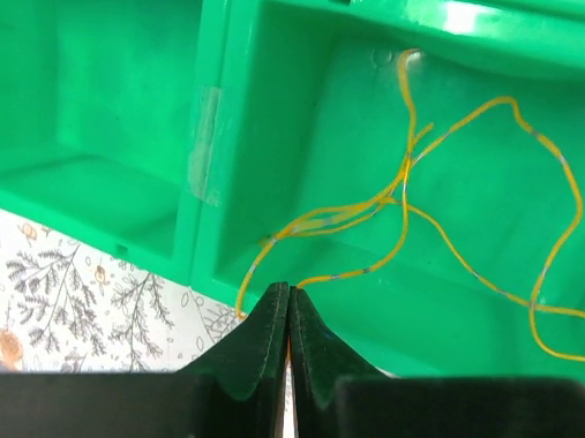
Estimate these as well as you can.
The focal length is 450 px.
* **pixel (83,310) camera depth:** 13.0 in
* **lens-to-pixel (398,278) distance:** 8.3 in
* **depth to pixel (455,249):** 8.5 in
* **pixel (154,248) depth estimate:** 7.5 in
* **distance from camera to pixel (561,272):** 7.9 in
